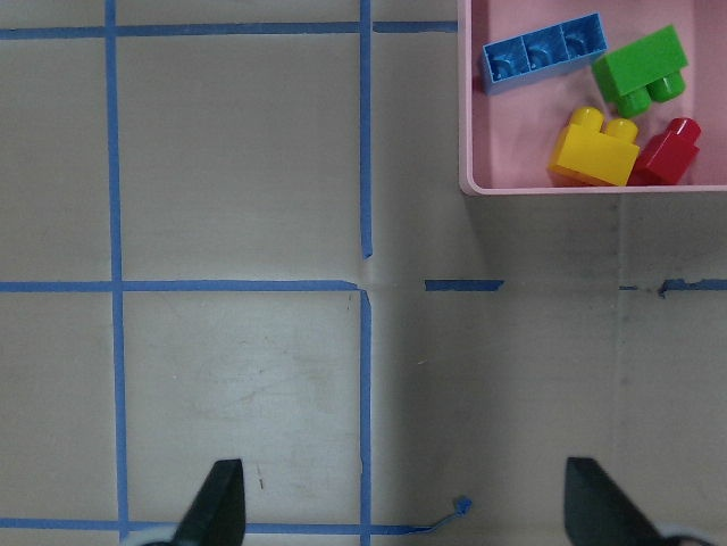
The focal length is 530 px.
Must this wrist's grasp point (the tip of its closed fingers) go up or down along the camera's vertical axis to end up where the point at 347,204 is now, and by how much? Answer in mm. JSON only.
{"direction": "up", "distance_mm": 124}

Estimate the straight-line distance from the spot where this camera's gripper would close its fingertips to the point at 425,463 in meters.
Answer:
0.372

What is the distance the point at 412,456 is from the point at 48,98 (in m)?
0.489

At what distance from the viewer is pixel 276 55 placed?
49.1cm

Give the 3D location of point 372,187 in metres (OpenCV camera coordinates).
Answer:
(0.005, -0.083, 0.496)

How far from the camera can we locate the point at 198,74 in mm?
494

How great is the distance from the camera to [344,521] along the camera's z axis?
0.515 m

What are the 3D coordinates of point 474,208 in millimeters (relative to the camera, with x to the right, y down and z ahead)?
(101, -62, 494)

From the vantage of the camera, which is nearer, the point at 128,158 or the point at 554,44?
the point at 554,44

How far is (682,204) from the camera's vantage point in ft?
1.601

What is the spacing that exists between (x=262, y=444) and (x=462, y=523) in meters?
0.209

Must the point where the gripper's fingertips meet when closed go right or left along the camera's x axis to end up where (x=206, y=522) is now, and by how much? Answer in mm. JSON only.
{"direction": "left", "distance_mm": 47}

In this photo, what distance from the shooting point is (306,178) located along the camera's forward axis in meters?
0.497

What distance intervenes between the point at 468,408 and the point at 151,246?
341 mm

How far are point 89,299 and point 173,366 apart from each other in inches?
4.09

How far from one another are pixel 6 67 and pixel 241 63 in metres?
0.227

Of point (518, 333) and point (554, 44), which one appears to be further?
point (518, 333)

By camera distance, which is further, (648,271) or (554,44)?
(648,271)

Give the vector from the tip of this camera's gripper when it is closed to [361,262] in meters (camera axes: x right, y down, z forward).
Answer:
(-0.017, -0.070, 0.339)

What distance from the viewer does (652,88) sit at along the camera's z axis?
45.3 centimetres

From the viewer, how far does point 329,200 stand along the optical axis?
49.7 centimetres

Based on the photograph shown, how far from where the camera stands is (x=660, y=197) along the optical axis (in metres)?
0.488

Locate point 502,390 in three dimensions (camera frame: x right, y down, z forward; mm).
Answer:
(130, 110, 502)

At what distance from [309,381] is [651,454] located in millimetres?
333

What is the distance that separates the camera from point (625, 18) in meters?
0.480
